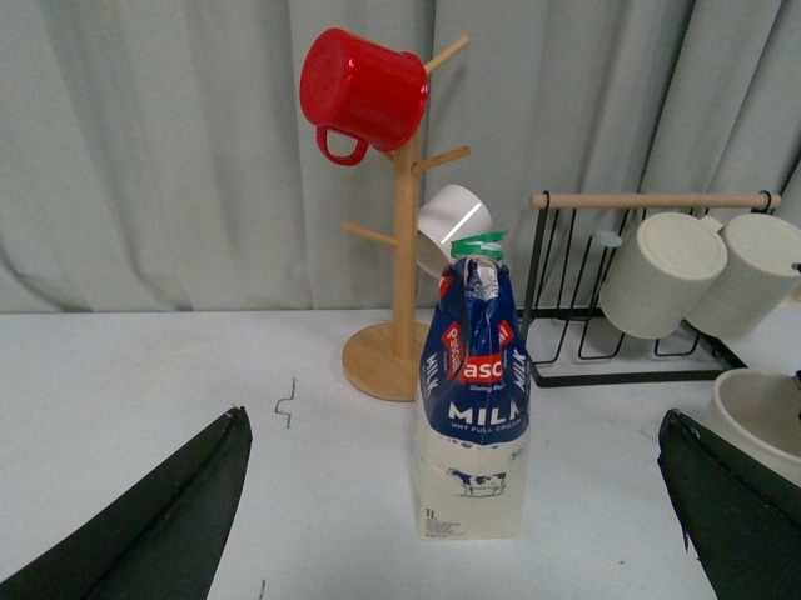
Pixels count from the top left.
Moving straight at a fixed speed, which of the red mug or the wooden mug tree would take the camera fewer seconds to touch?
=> the red mug
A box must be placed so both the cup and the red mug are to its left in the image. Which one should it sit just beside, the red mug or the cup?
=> the cup
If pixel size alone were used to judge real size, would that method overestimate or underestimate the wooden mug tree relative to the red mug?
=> underestimate
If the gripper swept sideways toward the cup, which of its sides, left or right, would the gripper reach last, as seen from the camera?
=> right
